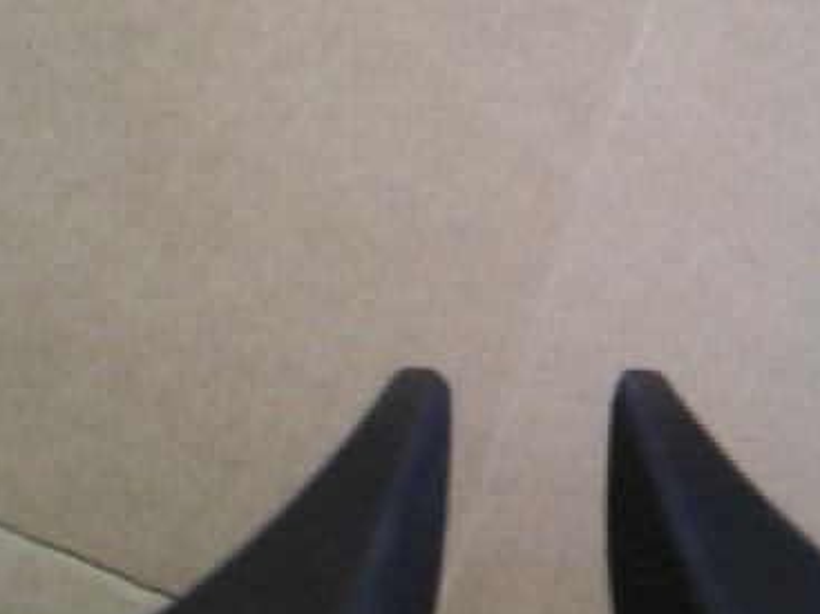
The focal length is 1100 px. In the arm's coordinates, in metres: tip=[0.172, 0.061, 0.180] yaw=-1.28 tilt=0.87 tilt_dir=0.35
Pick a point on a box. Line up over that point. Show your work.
Box: pixel (251, 77)
Where the gripper would land: (551, 584)
Error right in the image: about -0.072 m
Error up in the image: about 0.115 m
Image right, in the arm's axes = (cos(yaw), sin(yaw)) = (cos(-1.28), sin(-1.28)) = (0.287, -0.958)
Image up, in the arm's axes = (-sin(yaw), cos(yaw)) = (0.958, 0.287)
Move = error right * image right + error up * image up = -0.072 * (0.287, -0.958) + 0.115 * (0.958, 0.287) = (0.090, 0.102) m
Target = tip + move = (0.172, 0.061) + (0.090, 0.102) = (0.262, 0.163) m
Distance to move = sqrt(0.090^2 + 0.102^2) = 0.136 m
Lined up before the move (within 0.02 m)? 0.136 >= 0.02, so no
